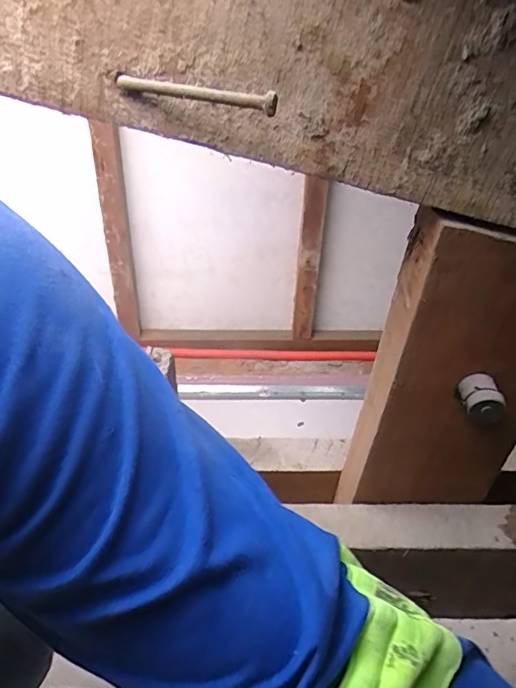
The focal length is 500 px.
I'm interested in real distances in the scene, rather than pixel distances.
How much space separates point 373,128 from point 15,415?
0.676ft

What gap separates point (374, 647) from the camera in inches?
7.10

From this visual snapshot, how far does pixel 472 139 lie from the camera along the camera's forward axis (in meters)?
0.24

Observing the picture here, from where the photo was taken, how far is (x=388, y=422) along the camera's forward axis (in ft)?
1.25

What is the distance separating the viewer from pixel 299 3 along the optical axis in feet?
0.72

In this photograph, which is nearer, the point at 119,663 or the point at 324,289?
the point at 119,663

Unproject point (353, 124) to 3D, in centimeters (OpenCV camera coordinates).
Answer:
(4.6, -10.6, 24.5)

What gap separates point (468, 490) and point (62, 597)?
365 millimetres

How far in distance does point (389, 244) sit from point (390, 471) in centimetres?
71.9

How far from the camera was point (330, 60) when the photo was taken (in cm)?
23.0

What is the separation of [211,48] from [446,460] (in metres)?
0.33

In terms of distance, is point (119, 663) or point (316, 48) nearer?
point (119, 663)

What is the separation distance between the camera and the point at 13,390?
136 millimetres

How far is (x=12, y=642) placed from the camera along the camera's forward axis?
0.30m

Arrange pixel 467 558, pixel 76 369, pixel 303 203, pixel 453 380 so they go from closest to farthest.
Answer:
pixel 76 369
pixel 453 380
pixel 467 558
pixel 303 203

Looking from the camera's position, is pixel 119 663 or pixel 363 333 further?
pixel 363 333

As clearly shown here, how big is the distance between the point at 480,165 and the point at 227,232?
90.6 centimetres

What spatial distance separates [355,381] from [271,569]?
3.659ft

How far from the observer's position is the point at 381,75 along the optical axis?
23.3 centimetres

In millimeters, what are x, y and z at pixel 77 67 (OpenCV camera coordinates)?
(-82, -125, 229)

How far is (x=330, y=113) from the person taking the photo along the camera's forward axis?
0.24 metres

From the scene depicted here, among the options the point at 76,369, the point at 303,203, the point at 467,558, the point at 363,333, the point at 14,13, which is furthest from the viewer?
the point at 363,333

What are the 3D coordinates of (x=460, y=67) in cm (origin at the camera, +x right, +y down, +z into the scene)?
(9.3, -12.7, 23.2)
